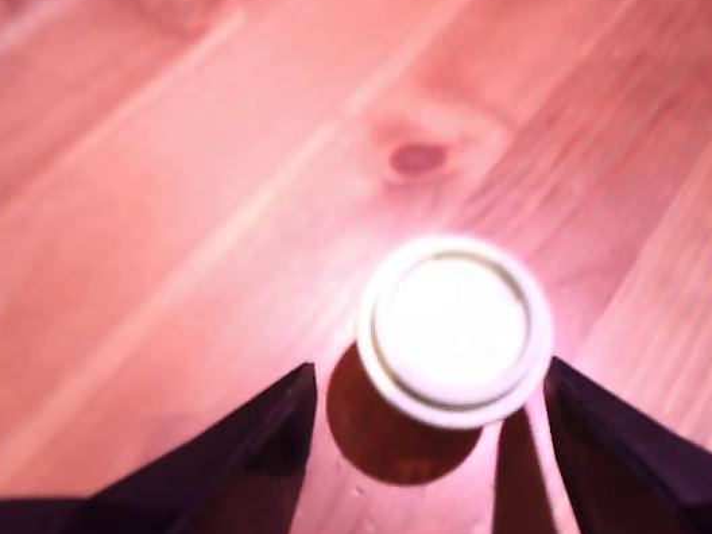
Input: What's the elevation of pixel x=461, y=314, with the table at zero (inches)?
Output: 1.5
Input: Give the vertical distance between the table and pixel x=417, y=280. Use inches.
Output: 1.5
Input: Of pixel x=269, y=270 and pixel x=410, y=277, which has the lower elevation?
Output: pixel x=269, y=270
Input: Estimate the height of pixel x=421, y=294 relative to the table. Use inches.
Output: 1.5
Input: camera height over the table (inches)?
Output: 5.7
